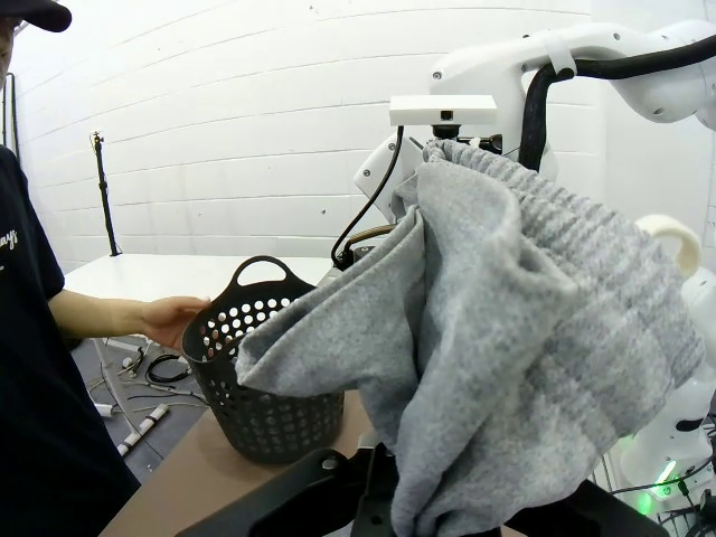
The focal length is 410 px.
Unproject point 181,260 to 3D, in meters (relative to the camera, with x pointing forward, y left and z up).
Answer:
(1.454, 0.672, 0.049)

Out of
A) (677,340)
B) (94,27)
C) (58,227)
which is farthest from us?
(58,227)

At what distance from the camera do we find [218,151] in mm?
1792

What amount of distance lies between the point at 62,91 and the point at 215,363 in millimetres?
2553

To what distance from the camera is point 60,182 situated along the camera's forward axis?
6.977 ft

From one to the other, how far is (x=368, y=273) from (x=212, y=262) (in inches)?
55.89

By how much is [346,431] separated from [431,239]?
572 mm

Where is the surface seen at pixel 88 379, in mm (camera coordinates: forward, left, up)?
(2187, 1763, -703)

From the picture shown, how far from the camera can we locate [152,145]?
1.867 metres

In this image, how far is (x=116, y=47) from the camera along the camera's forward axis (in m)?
1.704

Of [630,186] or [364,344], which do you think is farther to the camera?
[630,186]

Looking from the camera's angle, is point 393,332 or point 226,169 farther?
point 226,169

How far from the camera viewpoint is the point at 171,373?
2180mm

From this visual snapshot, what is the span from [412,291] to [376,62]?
166.3cm

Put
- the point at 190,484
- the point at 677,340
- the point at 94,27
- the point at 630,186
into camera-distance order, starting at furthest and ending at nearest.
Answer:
1. the point at 94,27
2. the point at 630,186
3. the point at 190,484
4. the point at 677,340

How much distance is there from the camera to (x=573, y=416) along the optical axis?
0.071 m

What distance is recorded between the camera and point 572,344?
0.072 meters

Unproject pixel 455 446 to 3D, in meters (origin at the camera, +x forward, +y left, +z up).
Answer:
(0.075, -0.020, -0.035)

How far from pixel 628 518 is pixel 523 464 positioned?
3.2 centimetres

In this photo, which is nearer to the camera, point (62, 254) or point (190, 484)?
point (190, 484)

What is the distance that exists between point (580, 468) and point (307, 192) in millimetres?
1754

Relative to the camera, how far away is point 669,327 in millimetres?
66

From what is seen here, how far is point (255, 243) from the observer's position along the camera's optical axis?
1.903 metres
